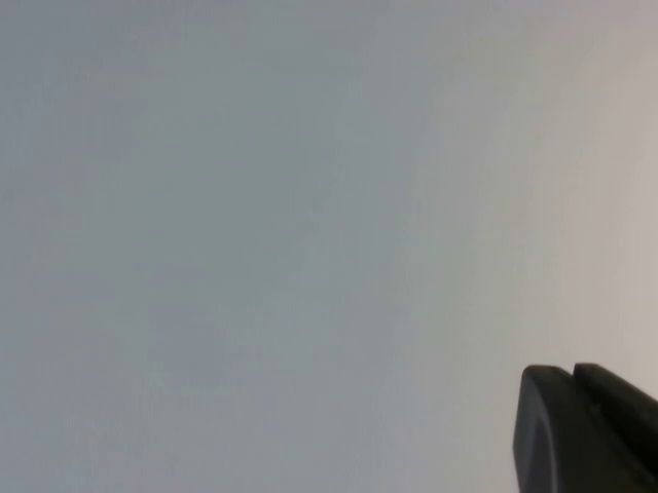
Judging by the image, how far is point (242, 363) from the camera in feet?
1.356

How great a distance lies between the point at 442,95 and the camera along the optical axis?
410 millimetres

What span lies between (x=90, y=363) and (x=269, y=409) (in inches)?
4.75

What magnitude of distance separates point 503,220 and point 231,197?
18.5cm

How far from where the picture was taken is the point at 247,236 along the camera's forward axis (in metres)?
0.405

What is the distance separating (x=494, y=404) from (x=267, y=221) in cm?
20.5

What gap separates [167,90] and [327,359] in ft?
0.671

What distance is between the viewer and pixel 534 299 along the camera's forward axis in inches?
17.02

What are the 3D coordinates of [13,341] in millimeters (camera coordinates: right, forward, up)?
(-203, 399, -59)

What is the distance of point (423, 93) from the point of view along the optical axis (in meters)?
0.408

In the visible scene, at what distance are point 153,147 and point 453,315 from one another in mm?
229

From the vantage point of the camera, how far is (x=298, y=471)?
1.395ft

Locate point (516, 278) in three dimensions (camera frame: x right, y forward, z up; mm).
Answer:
(129, 429, -21)

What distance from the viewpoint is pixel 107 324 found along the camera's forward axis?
40.2cm

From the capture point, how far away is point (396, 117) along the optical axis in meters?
0.408

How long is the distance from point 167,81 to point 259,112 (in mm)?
60

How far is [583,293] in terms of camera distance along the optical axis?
43.6 cm

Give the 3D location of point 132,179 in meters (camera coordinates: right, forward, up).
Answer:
(-0.126, 0.394, 0.045)
